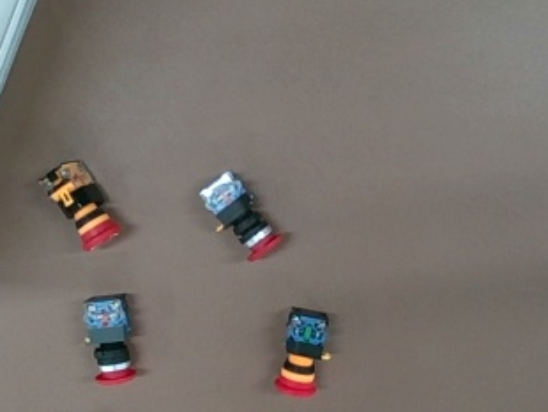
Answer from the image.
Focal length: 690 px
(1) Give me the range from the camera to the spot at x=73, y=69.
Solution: about 60.7 centimeters
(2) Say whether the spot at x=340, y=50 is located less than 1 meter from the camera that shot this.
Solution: yep
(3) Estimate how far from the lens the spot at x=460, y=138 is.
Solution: about 62.0 centimeters
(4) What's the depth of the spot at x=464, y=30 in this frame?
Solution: about 61.1 centimeters
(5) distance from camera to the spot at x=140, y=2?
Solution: about 60.3 centimeters
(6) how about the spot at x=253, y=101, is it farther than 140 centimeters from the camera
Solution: nope
